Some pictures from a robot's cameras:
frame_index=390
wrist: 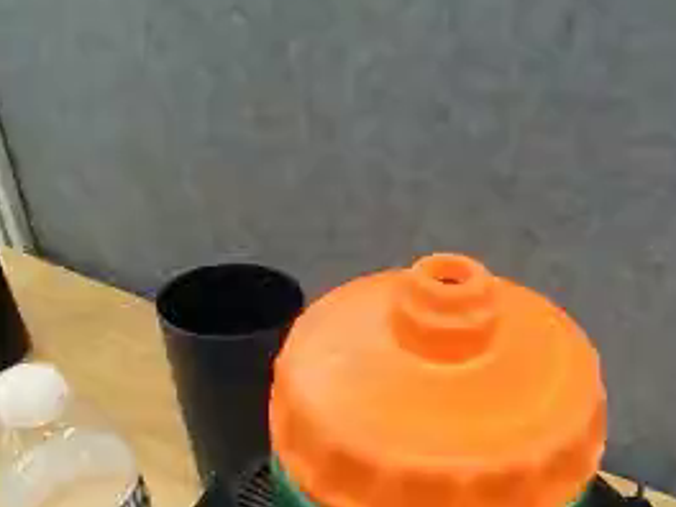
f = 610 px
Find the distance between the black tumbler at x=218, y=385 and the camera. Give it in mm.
368

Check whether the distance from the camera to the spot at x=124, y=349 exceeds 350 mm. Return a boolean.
true

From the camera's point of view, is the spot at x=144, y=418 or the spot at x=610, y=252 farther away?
spot at x=144, y=418

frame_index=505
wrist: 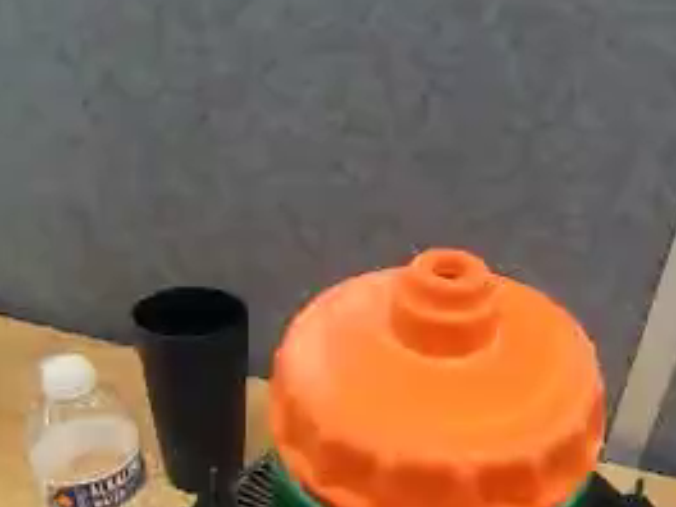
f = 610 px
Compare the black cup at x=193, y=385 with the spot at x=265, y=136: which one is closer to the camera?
black cup at x=193, y=385

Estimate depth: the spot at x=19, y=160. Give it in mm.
752

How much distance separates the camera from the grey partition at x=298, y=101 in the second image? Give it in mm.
611

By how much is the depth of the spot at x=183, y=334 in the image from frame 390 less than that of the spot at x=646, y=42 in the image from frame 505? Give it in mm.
132

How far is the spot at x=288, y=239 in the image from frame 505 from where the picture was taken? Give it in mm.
669

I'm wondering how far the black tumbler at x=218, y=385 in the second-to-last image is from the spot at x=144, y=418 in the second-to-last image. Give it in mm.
198

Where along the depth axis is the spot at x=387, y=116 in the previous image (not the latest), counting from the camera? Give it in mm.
489

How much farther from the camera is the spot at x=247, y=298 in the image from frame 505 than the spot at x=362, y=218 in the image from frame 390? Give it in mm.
175

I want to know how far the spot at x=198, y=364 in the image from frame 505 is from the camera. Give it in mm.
483

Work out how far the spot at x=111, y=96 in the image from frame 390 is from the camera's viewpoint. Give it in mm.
635

